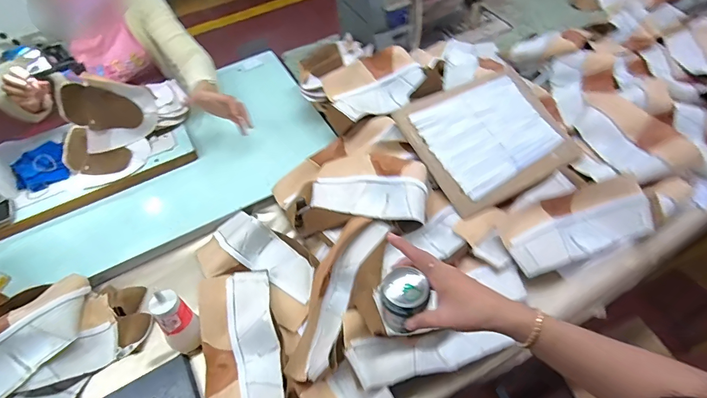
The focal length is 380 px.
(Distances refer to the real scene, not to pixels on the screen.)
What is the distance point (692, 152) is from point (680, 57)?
410 mm

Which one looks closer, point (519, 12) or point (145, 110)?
point (145, 110)

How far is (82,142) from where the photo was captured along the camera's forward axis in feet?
2.928

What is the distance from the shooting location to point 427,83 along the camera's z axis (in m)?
0.934

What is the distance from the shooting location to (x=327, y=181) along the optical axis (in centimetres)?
81.3

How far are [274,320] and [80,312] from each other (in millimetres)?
375

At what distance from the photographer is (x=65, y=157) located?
0.879 m

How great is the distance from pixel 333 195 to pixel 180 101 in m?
0.543

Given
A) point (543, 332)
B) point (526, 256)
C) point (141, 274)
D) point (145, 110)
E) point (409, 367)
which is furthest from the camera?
point (145, 110)

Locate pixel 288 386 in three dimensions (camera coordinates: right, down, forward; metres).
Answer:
(-0.107, 0.308, 0.619)

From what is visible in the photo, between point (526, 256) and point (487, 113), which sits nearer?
point (526, 256)

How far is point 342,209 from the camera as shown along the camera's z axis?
79.4 centimetres

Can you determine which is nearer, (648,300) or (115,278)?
(115,278)

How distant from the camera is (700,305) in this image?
4.375ft

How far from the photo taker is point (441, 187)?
798 mm

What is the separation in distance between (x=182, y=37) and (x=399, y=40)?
2.017 feet

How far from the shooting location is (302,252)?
77.1 cm

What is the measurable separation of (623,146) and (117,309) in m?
1.168

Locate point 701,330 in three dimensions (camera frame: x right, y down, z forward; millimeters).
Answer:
(1162, 439, 1258)

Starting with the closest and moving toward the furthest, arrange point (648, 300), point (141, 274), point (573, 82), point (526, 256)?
point (526, 256)
point (141, 274)
point (573, 82)
point (648, 300)

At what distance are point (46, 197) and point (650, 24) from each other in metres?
1.635

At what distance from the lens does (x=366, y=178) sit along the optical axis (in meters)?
0.780

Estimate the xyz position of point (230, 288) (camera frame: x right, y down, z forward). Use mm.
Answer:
(-240, 175, 732)
